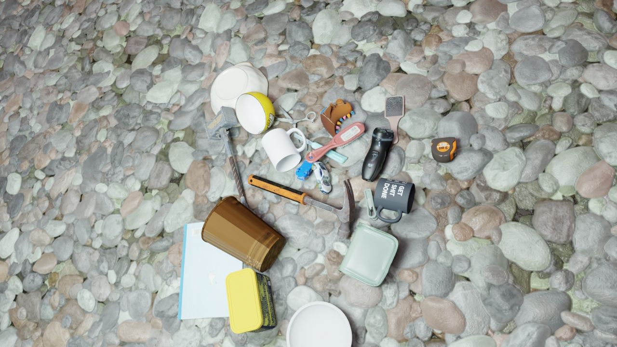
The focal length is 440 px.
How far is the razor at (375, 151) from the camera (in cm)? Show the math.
Opposite edges: (385, 128), (369, 181)
Real size across the view ≈ 13.4 cm
Size in the image = √((385 − 369)² + (181 − 128)²) = 55 px
Distance from the camera = focal length × real size ÷ size in the image = 440 × 13.4 ÷ 55 = 107.2 cm
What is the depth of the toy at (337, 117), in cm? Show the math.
Opposite edges: (349, 102), (325, 129)
Real size across the view ≈ 9.3 cm
Size in the image = √((349 − 325)² + (129 − 102)²) = 36 px
Distance from the camera = focal length × real size ÷ size in the image = 440 × 9.3 ÷ 36 = 113.7 cm
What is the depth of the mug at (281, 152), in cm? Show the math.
Opposite edges: (261, 143), (306, 143)
Real size across the view ≈ 11.8 cm
Size in the image = 306 − 261 = 45 px
Distance from the camera = focal length × real size ÷ size in the image = 440 × 11.8 ÷ 45 = 115.4 cm
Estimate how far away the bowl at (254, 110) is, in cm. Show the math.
Opposite edges: (254, 91), (254, 134)
Real size across the view ≈ 11.8 cm
Size in the image = 134 − 91 = 43 px
Distance from the camera = focal length × real size ÷ size in the image = 440 × 11.8 ÷ 43 = 120.7 cm
